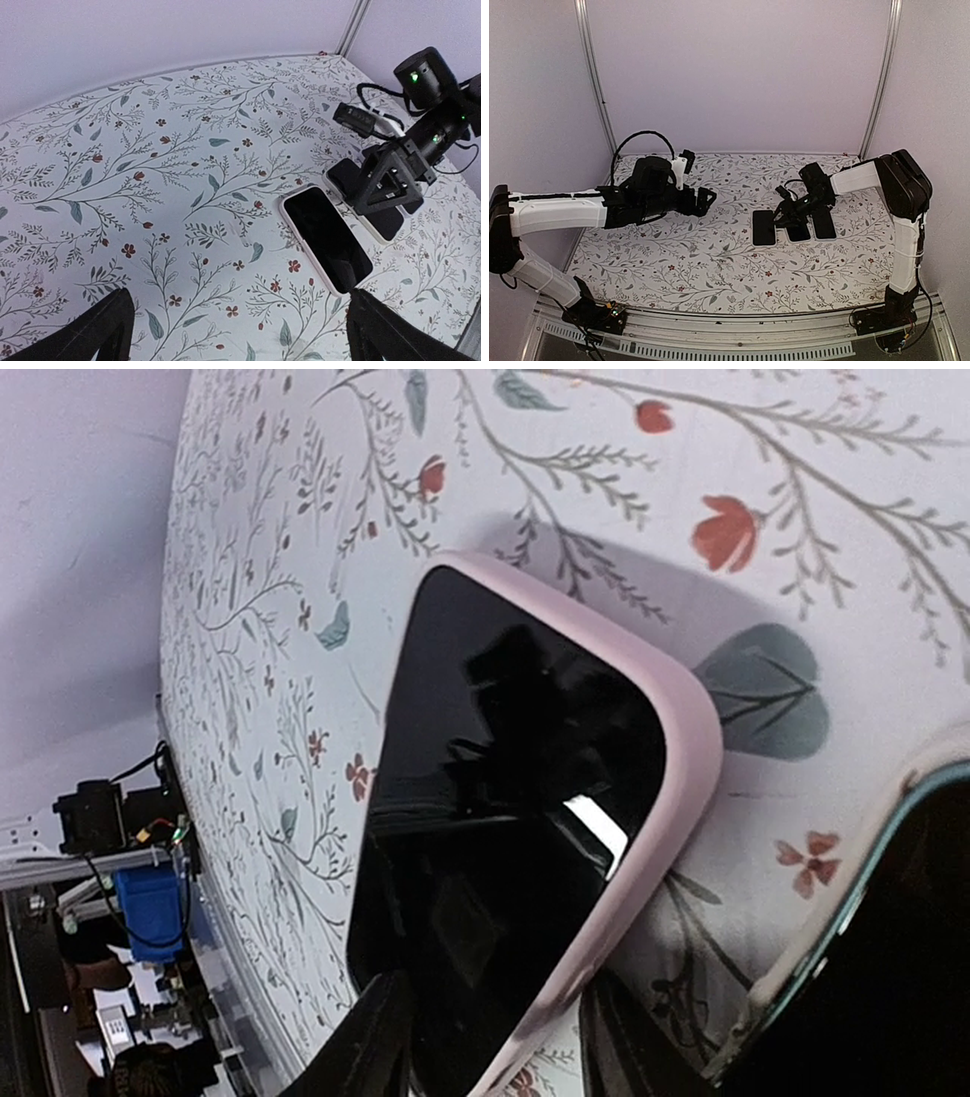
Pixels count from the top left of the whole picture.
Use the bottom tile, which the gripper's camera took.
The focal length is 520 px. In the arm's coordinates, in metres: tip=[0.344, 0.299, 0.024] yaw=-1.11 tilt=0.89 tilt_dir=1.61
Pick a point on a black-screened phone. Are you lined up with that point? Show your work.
Black-screened phone: pixel (485, 826)
Where the gripper would land if it went straight down: (500, 990)
Gap right in the picture ≈ -0.003 m
Gap up in the picture ≈ 0.035 m
Picture right, in the arm's axes = (cos(yaw), sin(yaw)) = (cos(-1.11), sin(-1.11)) = (0.445, -0.896)
Picture up, in the arm's axes = (-sin(yaw), cos(yaw)) = (0.896, 0.445)
Move = gap right * picture right + gap up * picture up = -0.003 * (0.445, -0.896) + 0.035 * (0.896, 0.445) = (0.030, 0.018) m
Goal = tip + move = (0.344, 0.299) + (0.030, 0.018) = (0.374, 0.317) m
Length of the move = sqrt(0.030^2 + 0.018^2) = 0.035 m
Lined up (within 0.02 m)? 0.035 >= 0.02, so no
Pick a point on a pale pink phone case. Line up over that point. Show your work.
Pale pink phone case: pixel (667, 809)
Where the gripper would land if it went straight down: (500, 990)
Gap right in the picture ≈ 0.035 m
Gap up in the picture ≈ 0.045 m
Picture right, in the arm's axes = (cos(yaw), sin(yaw)) = (cos(-1.11), sin(-1.11)) = (0.445, -0.896)
Picture up, in the arm's axes = (-sin(yaw), cos(yaw)) = (0.896, 0.445)
Move = gap right * picture right + gap up * picture up = 0.035 * (0.445, -0.896) + 0.045 * (0.896, 0.445) = (0.056, -0.011) m
Goal = tip + move = (0.344, 0.299) + (0.056, -0.011) = (0.400, 0.288) m
Length of the move = sqrt(0.056^2 + (-0.011)^2) = 0.057 m
Already lined up (within 0.02 m)? 0.057 >= 0.02, so no
